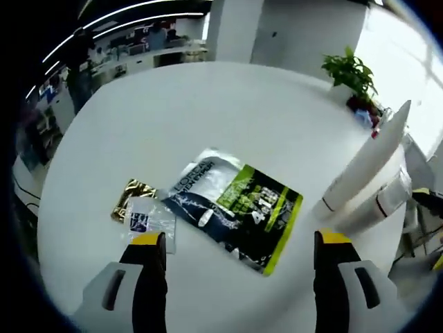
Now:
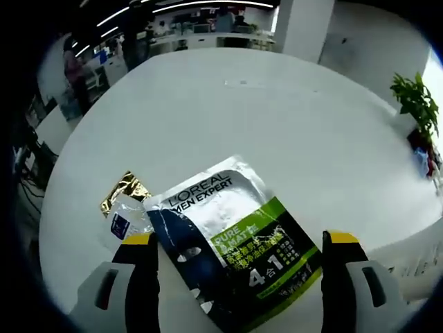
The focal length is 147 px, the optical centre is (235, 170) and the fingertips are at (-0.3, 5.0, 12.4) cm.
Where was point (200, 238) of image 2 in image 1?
[208, 203]
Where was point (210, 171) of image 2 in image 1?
[196, 161]
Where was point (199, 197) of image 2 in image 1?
[196, 178]
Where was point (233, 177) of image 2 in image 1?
[214, 160]
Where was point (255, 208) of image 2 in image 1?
[236, 174]
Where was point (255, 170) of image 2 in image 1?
[226, 152]
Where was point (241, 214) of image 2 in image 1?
[228, 180]
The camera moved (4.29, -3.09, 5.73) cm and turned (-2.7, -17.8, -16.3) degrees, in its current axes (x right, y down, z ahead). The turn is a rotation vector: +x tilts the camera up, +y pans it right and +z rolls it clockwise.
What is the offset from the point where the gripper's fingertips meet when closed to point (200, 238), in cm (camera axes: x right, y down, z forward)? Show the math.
In image 1: (208, 203)
Lens distortion: small
Without the rotation = (208, 203) rotated by (2.7, 17.8, 16.3) degrees = (246, 193)
Shift in x = 246 − 200 = 46 px
Pixels from centre = 246 − 235 = 11 px
Depth = (focal length × move right − pixels from centre × move ahead) / shift = (147 × 4.29 − 11 × 5.73) / 46 = (630.63 − 63.03) / 46 = 567.6 / 46 = 12.3 cm
Right of the camera ≈ -3.3 cm
Down from the camera ≈ 6.3 cm
Offset = (right, down, depth) − fingertips = (-3.3, 6.3, 12.3) − (-0.3, 5.0, 12.4) = (-3.0, 1.3, -0.1) cm
Between the fingers? maybe
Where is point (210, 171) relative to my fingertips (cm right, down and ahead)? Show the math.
In image 1: (196, 161)
Lens distortion: small
Without the rotation = (196, 161) rotated by (2.7, 17.8, 16.3) degrees = (247, 150)
Shift in x = 247 − 210 = 37 px
Pixels from centre = 247 − 235 = 12 px
Depth = (focal length × move right − pixels from centre × move ahead) / shift = (147 × 4.29 − 12 × 5.73) / 37 = (630.63 − 68.76) / 37 = 561.87 / 37 = 15.2 cm
Right of the camera = (x − centre x) × depth / focal length = (210 − 235) × 15.2 / 147 = -2.6 cm
Down from the camera = (y − centre y) × depth / focal length = (171 − 170) × 15.2 / 147 = 0.1 cm
Offset = (right, down, depth) − fingertips = (-2.6, 0.1, 15.2) − (-0.3, 5.0, 12.4) = (-2.3, -4.9, 2.8) cm
Between the fingers? no
